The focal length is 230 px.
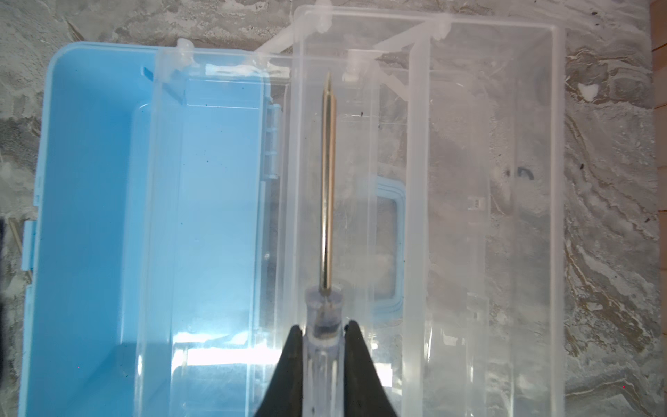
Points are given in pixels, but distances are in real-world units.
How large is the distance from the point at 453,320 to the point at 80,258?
1.109 feet

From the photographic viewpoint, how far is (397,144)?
23.6 cm

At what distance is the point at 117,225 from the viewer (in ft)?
0.733

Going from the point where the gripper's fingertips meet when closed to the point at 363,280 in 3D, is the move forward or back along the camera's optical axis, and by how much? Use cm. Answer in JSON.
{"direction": "forward", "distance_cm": 13.6}

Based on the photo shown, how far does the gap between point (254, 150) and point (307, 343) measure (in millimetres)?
187

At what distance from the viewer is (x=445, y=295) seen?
0.230 meters

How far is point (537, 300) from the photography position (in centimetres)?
23.1

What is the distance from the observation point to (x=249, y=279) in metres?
0.227

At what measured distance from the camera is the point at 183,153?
0.759 ft

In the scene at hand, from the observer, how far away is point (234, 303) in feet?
0.741

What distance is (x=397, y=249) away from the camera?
0.232 meters

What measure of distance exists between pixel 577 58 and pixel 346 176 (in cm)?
26.7

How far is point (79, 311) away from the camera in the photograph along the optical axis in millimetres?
193

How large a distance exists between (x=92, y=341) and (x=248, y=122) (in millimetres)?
232

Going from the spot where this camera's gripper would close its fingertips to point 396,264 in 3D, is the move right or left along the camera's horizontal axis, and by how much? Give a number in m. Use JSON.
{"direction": "right", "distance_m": 0.080}

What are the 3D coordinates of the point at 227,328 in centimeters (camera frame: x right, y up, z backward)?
(-8.7, -11.2, -22.5)

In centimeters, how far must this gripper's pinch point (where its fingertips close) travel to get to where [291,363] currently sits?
2.4

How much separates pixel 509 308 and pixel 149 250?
35.9 centimetres

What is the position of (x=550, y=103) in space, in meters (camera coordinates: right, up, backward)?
(0.241, 0.098, -0.239)

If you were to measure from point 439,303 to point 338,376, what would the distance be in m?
0.192

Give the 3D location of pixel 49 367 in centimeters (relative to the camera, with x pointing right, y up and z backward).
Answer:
(-19.8, -11.3, -17.1)

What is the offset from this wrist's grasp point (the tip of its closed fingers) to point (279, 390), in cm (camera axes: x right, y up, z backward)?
(-0.9, 0.3, 3.1)
